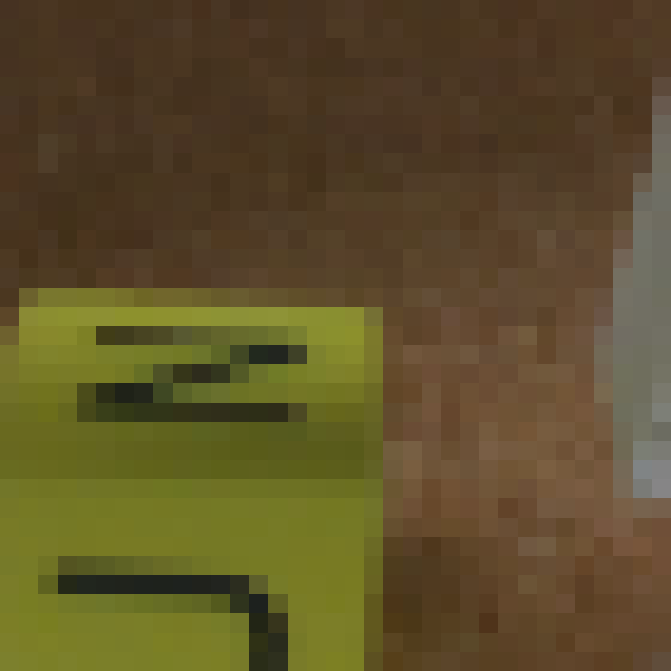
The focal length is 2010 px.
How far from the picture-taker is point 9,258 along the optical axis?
292 mm

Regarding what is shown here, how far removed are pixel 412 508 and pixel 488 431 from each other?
0.022m

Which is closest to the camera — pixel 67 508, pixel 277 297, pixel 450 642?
pixel 67 508

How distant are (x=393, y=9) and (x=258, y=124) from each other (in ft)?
0.237

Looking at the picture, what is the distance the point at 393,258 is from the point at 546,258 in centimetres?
2.3

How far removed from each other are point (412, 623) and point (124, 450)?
51mm

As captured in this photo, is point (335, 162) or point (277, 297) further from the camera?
point (335, 162)

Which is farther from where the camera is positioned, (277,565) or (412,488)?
(412,488)

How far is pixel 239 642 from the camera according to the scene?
0.178 meters

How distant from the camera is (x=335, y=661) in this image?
179 millimetres

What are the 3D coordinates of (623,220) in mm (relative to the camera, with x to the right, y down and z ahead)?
(44, -18, 313)

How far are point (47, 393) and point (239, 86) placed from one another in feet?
0.627

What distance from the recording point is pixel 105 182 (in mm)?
321

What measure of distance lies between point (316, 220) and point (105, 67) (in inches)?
3.13

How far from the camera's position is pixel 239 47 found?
0.384 meters

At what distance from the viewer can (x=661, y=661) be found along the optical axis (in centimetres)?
21.0

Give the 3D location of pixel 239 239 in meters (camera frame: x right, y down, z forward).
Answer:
(-0.014, -0.014, 0.302)

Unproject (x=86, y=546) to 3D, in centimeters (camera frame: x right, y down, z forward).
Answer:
(-2.1, 1.8, 17.2)

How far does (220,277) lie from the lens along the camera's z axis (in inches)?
11.40

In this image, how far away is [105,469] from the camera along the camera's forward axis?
0.170 m

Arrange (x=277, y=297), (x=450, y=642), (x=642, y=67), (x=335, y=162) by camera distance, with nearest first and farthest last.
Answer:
(x=450, y=642)
(x=277, y=297)
(x=335, y=162)
(x=642, y=67)

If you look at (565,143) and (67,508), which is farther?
(565,143)

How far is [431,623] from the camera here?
0.212 m
